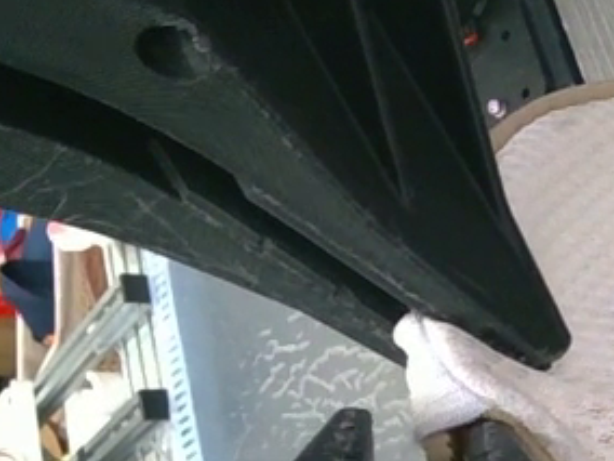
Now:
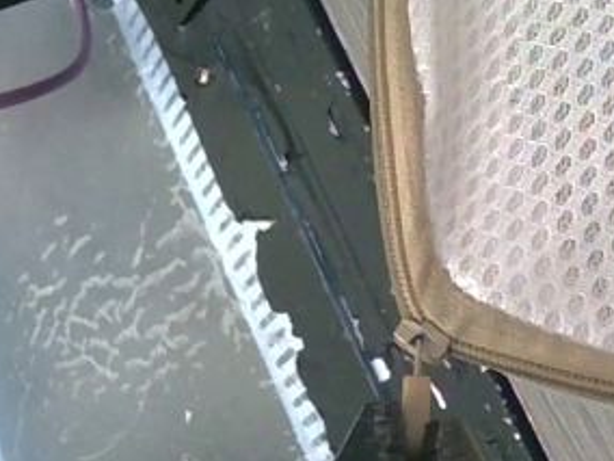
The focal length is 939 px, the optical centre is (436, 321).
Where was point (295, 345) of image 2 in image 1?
hidden
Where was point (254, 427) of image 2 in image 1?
out of view
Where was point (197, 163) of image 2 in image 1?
hidden
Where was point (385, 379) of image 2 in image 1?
out of view
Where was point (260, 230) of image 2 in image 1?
hidden
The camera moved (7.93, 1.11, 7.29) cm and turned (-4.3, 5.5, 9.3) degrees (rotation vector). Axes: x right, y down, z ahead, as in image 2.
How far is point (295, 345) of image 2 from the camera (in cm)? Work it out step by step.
Match in image 1: hidden, so can't triangulate
Depth by eye ≈ 45.2 cm
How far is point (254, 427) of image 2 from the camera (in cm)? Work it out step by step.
Match in image 1: out of view, so can't triangulate
Depth by eye ≈ 48.2 cm
